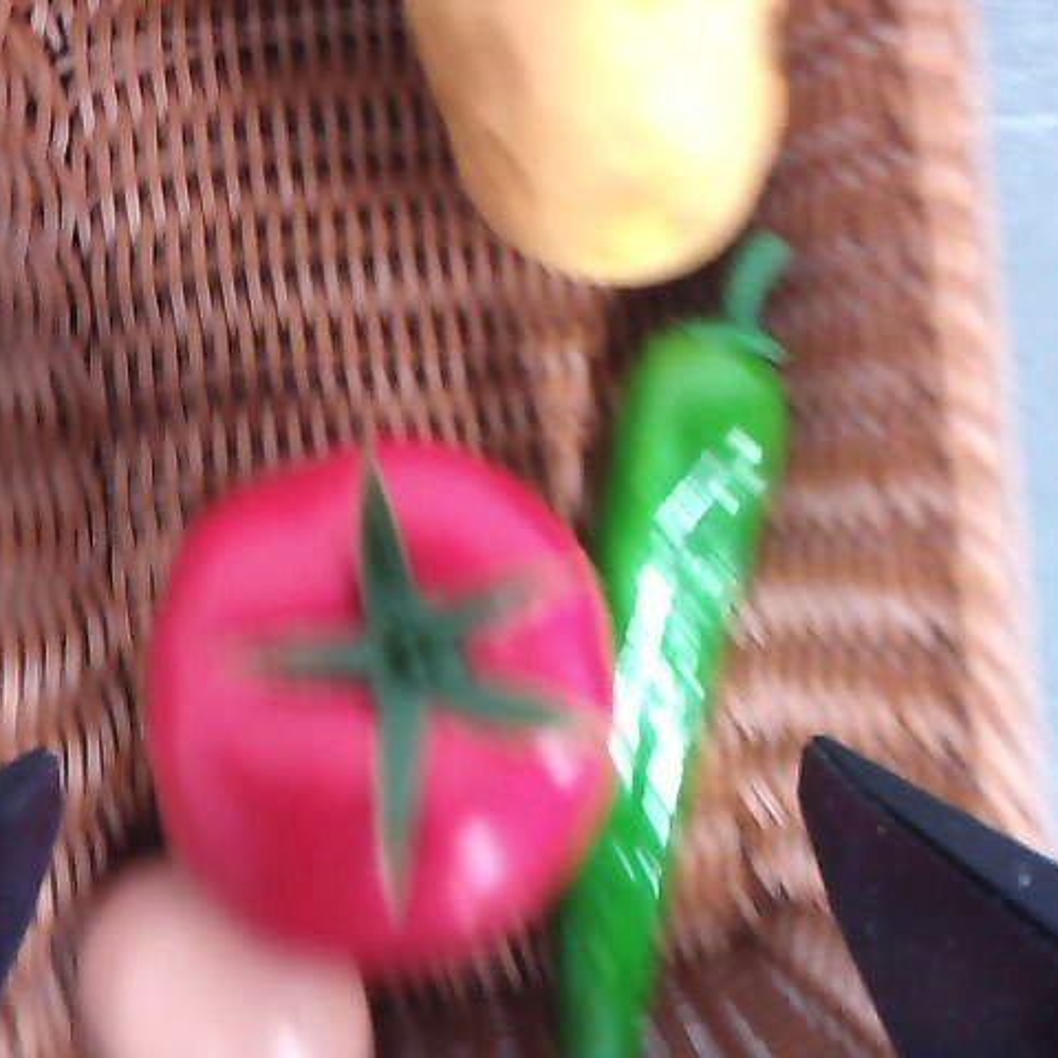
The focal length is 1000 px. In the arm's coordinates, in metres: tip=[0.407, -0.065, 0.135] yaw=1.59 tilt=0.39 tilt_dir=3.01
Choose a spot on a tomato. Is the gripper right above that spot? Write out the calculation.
Tomato: pixel (375, 697)
Where the gripper would land: (433, 740)
Gap right in the image ≈ -0.008 m
Gap up in the image ≈ 0.006 m
Image right, in the arm's axes = (cos(yaw), sin(yaw)) = (cos(1.59), sin(1.59)) = (-0.019, 1.000)
Image up, in the arm's axes = (-sin(yaw), cos(yaw)) = (-1.000, -0.019)
Move = gap right * image right + gap up * image up = -0.008 * (-0.019, 1.000) + 0.006 * (-1.000, -0.019) = (-0.006, -0.008) m
Target = tip + move = (0.407, -0.065) + (-0.006, -0.008) = (0.401, -0.073) m
Length of the move = sqrt((-0.006)^2 + (-0.008)^2) = 0.010 m
Lined up (within 0.02 m)? 0.010 < 0.02, so yes
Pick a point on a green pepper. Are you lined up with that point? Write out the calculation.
Green pepper: pixel (673, 640)
Where the gripper would land: (433, 740)
Gap right in the image ≈ 0.049 m
Gap up in the image ≈ 0.010 m
Image right, in the arm's axes = (cos(yaw), sin(yaw)) = (cos(1.59), sin(1.59)) = (-0.019, 1.000)
Image up, in the arm's axes = (-sin(yaw), cos(yaw)) = (-1.000, -0.019)
Move = gap right * image right + gap up * image up = 0.049 * (-0.019, 1.000) + 0.010 * (-1.000, -0.019) = (-0.011, 0.049) m
Target = tip + move = (0.407, -0.065) + (-0.011, 0.049) = (0.396, -0.016) m
Length of the move = sqrt((-0.011)^2 + 0.049^2) = 0.050 m
Lined up (within 0.02 m)? 0.050 >= 0.02, so no
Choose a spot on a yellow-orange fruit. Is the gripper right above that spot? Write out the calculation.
Yellow-orange fruit: pixel (607, 120)
Where the gripper would land: (433, 740)
Gap right in the image ≈ 0.031 m
Gap up in the image ≈ 0.098 m
Image right, in the arm's axes = (cos(yaw), sin(yaw)) = (cos(1.59), sin(1.59)) = (-0.019, 1.000)
Image up, in the arm's axes = (-sin(yaw), cos(yaw)) = (-1.000, -0.019)
Move = gap right * image right + gap up * image up = 0.031 * (-0.019, 1.000) + 0.098 * (-1.000, -0.019) = (-0.099, 0.029) m
Target = tip + move = (0.407, -0.065) + (-0.099, 0.029) = (0.308, -0.036) m
Length of the move = sqrt((-0.099)^2 + 0.029^2) = 0.103 m
Lined up (within 0.02 m)? 0.103 >= 0.02, so no
